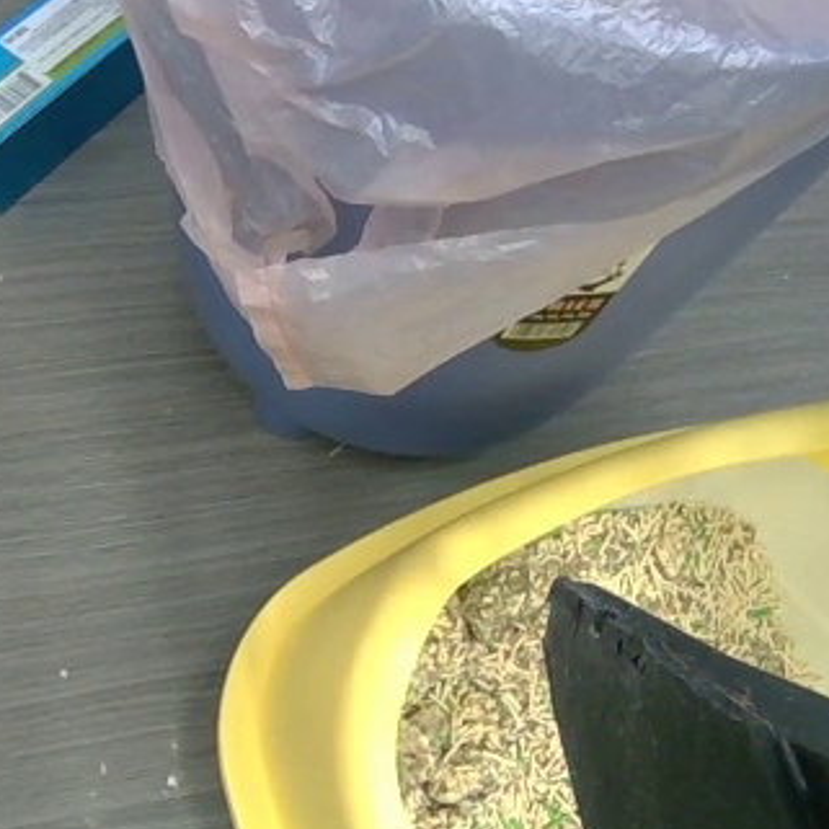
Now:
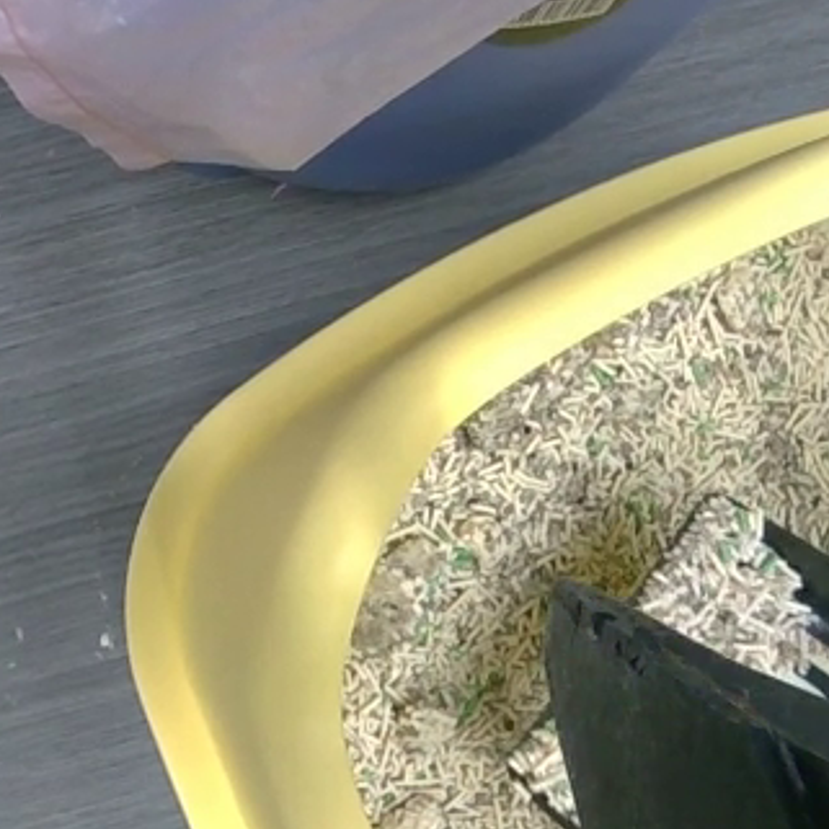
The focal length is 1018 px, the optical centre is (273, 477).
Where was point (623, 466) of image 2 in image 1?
hidden
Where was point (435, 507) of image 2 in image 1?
[445, 683]
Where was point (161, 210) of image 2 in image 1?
[246, 458]
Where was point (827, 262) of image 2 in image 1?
[736, 535]
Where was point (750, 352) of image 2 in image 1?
[682, 597]
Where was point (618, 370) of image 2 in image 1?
hidden
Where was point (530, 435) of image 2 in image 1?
[518, 633]
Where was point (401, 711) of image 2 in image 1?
out of view
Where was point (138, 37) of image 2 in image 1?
[331, 306]
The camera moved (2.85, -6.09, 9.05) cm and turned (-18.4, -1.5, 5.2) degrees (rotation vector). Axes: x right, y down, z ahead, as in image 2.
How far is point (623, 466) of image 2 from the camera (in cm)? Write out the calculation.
In image 1: hidden, so can't triangulate
Depth: about 30.6 cm
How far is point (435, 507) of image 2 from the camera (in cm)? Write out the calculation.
In image 1: (445, 683)
Lens distortion: small
With the camera's turn undone = (445, 683) rotated by (18.4, 1.5, -5.2) degrees = (474, 336)
Shift in y = 336 - 507 = -171 px
Pixels from centre = 336 - 477 = -141 px
Depth = (focal length * move down - pixels from centre * move ahead) / shift = (1018 * (-6.09) - (-141) * 9.05) / (-171) = (-6199.62 - (-1276.05)) / (-171) = -4923.57 / (-171) = 28.8 cm
